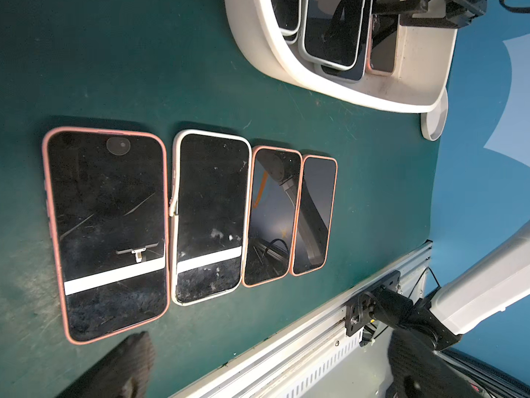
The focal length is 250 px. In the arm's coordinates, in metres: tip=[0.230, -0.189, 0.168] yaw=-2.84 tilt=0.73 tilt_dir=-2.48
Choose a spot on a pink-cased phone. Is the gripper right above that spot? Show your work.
Pink-cased phone: at (53, 132)
Going straight down, the gripper lands at: (156, 223)
Error right in the image ~ -0.055 m
Error up in the image ~ 0.069 m
Image right, in the arm's axes = (cos(yaw), sin(yaw)) = (cos(-2.84), sin(-2.84)) = (-0.955, -0.297)
Image up, in the arm's axes = (-sin(yaw), cos(yaw)) = (0.297, -0.955)
Move = error right * image right + error up * image up = -0.055 * (-0.955, -0.297) + 0.069 * (0.297, -0.955) = (0.073, -0.050) m
Goal = tip + move = (0.230, -0.189) + (0.073, -0.050) = (0.303, -0.239) m
Length of the move = sqrt(0.073**2 + (-0.050)**2) = 0.088 m
Lined up (within 0.02 m)? 0.088 >= 0.02, so no
